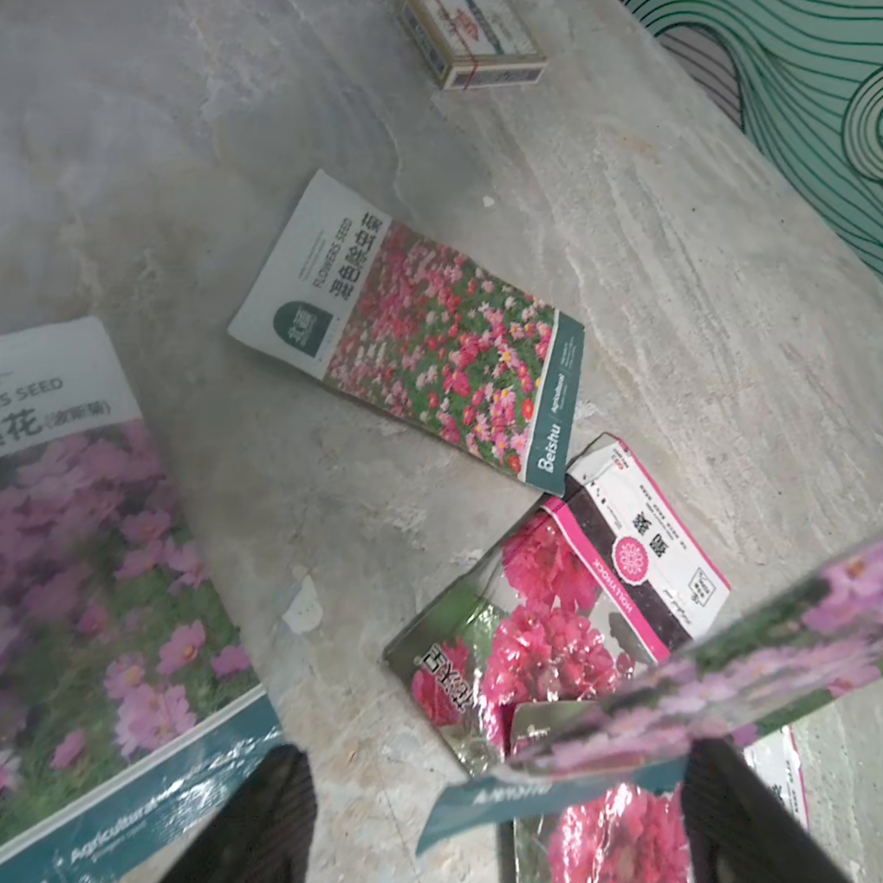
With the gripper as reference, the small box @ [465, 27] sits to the left.
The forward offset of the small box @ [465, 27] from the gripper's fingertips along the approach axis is 38.3 centimetres.
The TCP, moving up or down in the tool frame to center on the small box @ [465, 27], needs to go 13.5 centimetres up.
